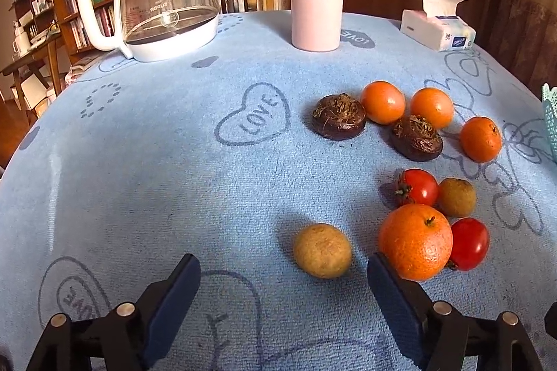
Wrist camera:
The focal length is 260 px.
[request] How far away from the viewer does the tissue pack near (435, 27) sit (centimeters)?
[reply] Maybe 30.0 cm.
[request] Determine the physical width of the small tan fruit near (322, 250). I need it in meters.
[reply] 0.027 m wide.
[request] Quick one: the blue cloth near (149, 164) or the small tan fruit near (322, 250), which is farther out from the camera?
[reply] The blue cloth is further away.
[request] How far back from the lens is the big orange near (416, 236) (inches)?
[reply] 4.1 in from the camera.
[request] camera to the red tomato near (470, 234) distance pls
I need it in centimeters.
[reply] Around 11.0 cm.
